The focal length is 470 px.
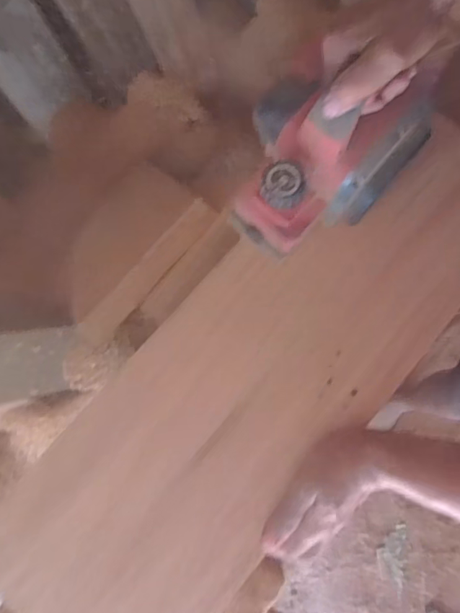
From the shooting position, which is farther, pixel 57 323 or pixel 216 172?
pixel 216 172

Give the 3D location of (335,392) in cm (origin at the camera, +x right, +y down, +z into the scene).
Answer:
(10.8, 8.2, 47.9)

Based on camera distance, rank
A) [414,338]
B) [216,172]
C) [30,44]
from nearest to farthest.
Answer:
[414,338] → [30,44] → [216,172]

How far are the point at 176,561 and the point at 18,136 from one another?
0.879m

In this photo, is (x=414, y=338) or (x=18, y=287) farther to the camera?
(x=18, y=287)

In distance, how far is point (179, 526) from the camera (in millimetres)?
483

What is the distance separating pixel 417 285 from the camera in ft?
1.570

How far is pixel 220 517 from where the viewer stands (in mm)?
479

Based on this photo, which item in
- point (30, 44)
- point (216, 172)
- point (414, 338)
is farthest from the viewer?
point (216, 172)

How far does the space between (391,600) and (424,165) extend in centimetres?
106.3

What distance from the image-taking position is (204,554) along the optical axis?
47.5 cm

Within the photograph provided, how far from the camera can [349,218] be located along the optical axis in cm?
47.0

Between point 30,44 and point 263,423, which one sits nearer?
point 263,423

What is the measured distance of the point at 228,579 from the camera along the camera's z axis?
18.41 inches

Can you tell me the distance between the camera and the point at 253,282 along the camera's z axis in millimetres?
496

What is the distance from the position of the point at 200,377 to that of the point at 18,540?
0.221 metres

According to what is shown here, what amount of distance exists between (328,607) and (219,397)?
3.049 ft

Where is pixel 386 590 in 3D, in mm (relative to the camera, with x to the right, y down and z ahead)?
(367, 639, 1147)

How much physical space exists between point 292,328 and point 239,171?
742 mm

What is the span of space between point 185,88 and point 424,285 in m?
0.863

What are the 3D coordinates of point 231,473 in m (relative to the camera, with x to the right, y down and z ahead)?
(0.006, 0.156, 0.485)

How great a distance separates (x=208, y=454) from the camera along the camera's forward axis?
1.605ft

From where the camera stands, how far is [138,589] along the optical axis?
47.8cm
